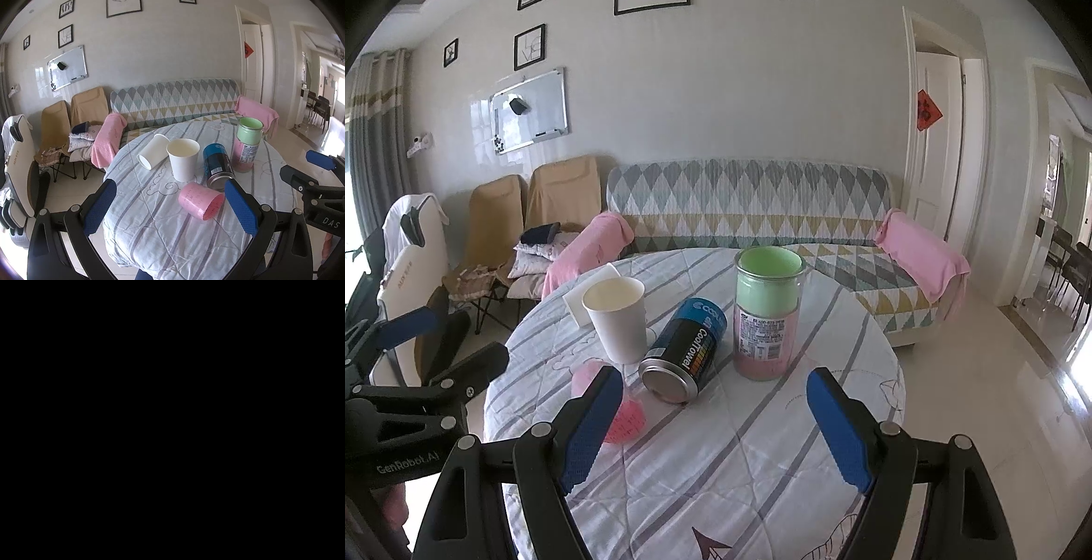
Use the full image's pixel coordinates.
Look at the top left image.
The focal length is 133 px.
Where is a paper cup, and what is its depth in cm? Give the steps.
Location: (183, 159)
Endpoints: (170, 163), (197, 156)
Size in pixels = √((197 - 170)² + (163 - 156)²) = 28 px
Physical size ≈ 5.9 cm
Depth = focal length × physical size / size in pixels = 133 × 5.9 / 28 = 28.0 cm
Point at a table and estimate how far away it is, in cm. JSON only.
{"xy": [151, 237], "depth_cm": 19.6}
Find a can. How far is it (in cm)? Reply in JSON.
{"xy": [218, 168], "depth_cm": 25.9}
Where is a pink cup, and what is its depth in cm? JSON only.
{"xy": [201, 201], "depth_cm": 20.1}
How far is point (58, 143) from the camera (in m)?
1.31
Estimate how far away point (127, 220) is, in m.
0.23
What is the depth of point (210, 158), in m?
0.29
